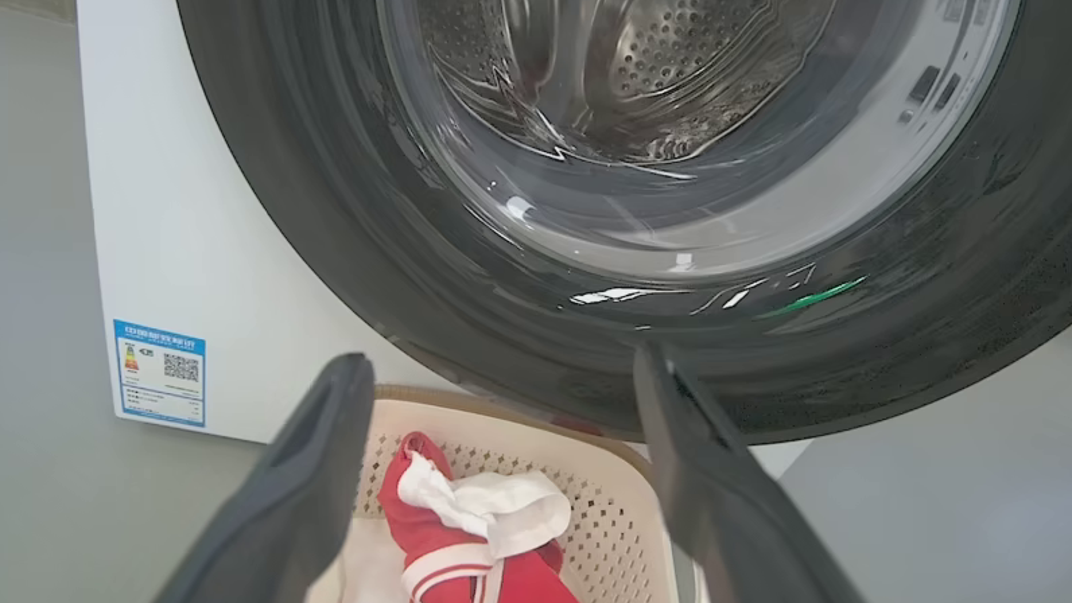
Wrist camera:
Prompt: Which sits in front relative to the camera, the blue label seen at x=163, y=372 or the perforated drum seen at x=688, y=32?
1. the perforated drum
2. the blue label
Response: 1

Prompt: Width across the blue label seen at x=163, y=372, please.
1. 1.0 centimeters
2. 3.6 centimeters
3. 6.9 centimeters
4. 1.9 centimeters
Response: 3

